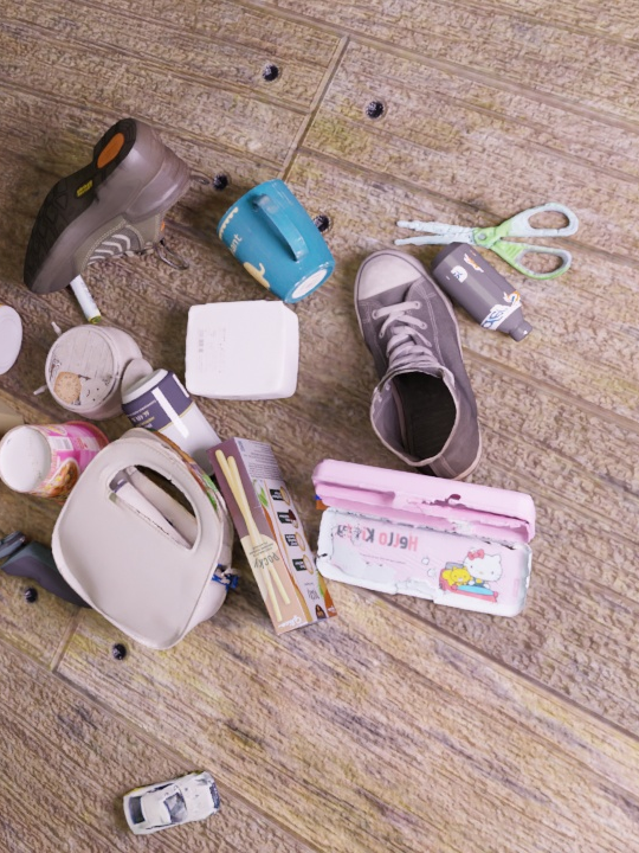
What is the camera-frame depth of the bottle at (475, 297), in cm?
101.6
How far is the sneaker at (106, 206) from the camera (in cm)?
116.0
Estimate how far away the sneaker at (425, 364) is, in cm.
100.8
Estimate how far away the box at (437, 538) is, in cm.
101.2
